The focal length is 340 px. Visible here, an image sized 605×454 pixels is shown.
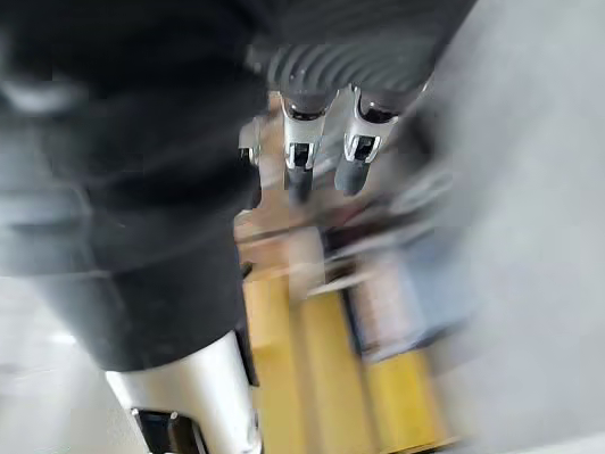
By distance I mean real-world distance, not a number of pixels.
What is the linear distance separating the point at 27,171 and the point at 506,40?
116.6 centimetres

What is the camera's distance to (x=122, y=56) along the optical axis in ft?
0.14

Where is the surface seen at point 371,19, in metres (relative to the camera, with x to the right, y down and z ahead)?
(0.010, -0.031, 0.055)

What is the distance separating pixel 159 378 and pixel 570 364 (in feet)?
3.93

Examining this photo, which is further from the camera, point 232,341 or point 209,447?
point 209,447

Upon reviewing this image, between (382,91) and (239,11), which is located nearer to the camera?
(239,11)

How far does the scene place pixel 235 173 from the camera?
5.9cm

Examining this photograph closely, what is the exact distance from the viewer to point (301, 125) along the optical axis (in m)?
0.13

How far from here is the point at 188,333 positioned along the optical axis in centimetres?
7.0

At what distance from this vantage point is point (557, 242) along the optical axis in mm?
923

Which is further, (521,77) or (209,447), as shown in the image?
(521,77)

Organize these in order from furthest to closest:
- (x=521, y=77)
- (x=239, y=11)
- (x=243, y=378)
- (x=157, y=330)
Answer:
1. (x=521, y=77)
2. (x=243, y=378)
3. (x=157, y=330)
4. (x=239, y=11)

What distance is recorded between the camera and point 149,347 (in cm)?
6.8

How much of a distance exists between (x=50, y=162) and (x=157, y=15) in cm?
2.4

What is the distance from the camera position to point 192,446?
112 mm

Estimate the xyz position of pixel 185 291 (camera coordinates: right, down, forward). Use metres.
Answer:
(-0.023, 0.013, 0.065)

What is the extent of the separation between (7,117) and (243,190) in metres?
0.03

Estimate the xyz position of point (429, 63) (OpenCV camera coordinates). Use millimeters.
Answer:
(23, -30, 67)

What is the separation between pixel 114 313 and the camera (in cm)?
6.3

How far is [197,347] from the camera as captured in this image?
72mm

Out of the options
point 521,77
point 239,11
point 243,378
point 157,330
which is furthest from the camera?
point 521,77

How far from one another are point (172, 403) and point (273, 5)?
81 mm
